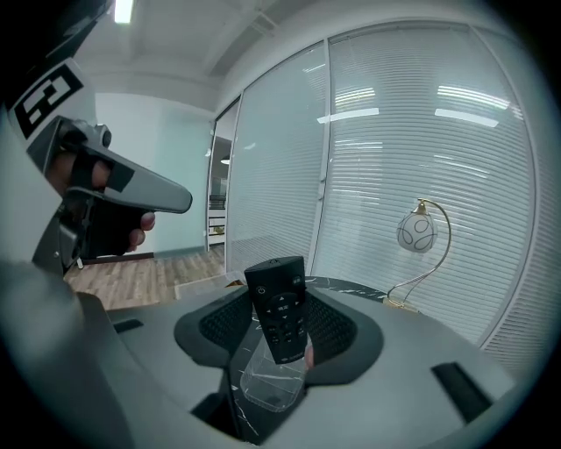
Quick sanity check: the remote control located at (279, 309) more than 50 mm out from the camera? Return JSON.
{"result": true}

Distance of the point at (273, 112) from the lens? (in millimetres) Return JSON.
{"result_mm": 916}

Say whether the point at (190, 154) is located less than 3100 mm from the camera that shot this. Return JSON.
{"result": true}

